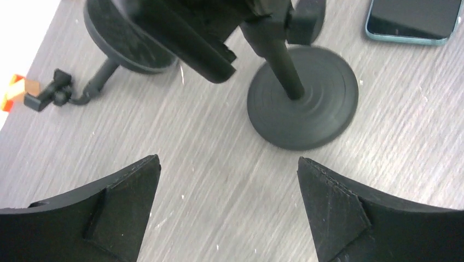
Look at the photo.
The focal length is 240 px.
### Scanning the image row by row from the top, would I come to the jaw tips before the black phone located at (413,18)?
No.

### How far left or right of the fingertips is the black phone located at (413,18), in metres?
Probably 0.176 m right.

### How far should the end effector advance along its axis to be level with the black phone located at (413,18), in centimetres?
14.3 cm ahead.

